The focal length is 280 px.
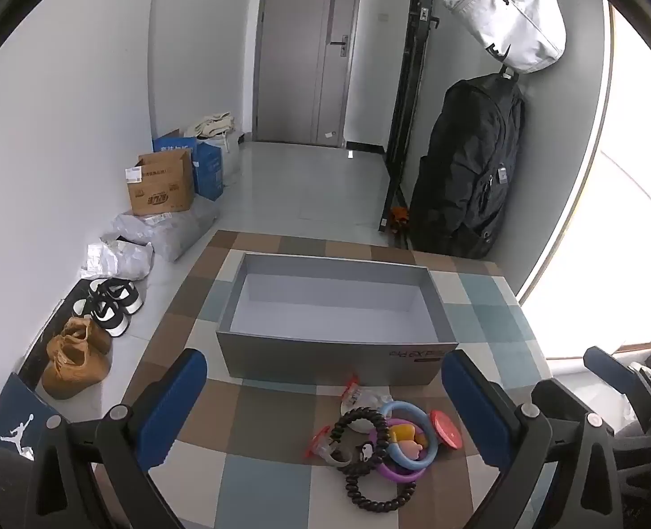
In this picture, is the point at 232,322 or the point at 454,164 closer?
the point at 232,322

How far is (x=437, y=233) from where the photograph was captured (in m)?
0.568

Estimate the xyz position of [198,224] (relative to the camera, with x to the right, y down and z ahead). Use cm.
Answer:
(-51.7, -16.8, 103.2)

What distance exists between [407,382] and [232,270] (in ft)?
0.755

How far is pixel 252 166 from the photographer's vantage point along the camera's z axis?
180.3cm

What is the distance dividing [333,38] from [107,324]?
2455 millimetres

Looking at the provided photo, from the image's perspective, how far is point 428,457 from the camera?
0.500ft

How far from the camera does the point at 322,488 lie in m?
0.146

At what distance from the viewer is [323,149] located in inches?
90.11

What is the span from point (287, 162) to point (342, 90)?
871 mm

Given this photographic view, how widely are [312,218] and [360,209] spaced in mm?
278

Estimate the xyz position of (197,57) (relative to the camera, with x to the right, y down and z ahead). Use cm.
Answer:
(-75.1, -124.7, 116.6)

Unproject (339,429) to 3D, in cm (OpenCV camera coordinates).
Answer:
(1.1, 12.1, 17.6)

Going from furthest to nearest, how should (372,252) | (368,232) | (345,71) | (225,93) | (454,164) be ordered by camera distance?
(345,71)
(225,93)
(368,232)
(454,164)
(372,252)

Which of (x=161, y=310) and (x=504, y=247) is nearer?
(x=504, y=247)

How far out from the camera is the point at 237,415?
0.184 m

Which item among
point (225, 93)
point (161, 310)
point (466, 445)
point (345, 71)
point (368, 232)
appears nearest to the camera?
point (466, 445)

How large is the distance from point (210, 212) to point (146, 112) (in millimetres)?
591

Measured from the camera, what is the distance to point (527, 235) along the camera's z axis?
16.68 inches

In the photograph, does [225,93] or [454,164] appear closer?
[454,164]

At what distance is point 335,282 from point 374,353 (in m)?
0.098

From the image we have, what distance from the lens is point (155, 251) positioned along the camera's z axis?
94.5cm

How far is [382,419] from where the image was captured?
16.3cm
